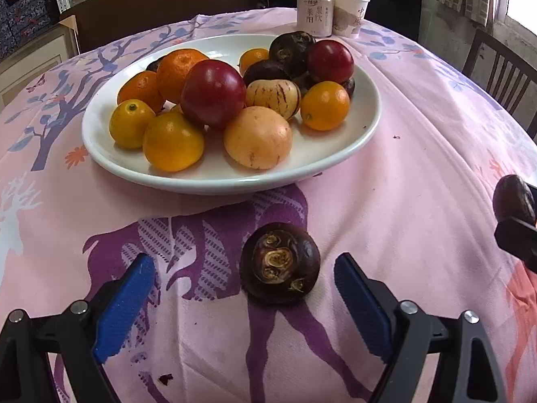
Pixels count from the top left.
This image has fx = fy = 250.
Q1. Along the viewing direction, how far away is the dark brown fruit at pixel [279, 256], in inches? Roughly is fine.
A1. about 4 inches

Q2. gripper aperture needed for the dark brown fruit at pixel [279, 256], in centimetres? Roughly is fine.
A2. about 4 centimetres

